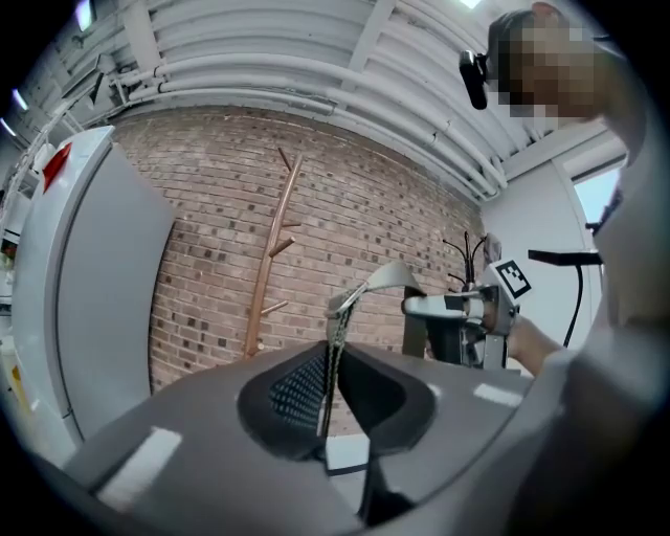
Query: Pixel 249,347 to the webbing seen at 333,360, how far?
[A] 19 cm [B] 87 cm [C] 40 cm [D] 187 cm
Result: C
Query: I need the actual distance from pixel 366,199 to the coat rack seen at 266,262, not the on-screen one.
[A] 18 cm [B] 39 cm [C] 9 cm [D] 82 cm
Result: D
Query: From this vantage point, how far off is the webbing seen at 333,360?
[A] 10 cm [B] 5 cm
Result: A
